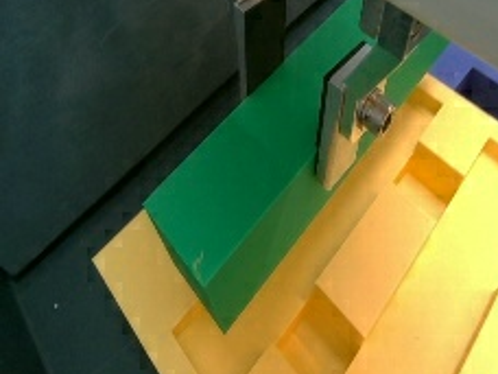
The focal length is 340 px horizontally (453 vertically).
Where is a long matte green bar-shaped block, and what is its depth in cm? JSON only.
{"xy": [234, 208], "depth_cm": 12.3}
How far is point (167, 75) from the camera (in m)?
0.29
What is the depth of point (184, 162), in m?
0.13
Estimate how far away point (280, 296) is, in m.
0.19
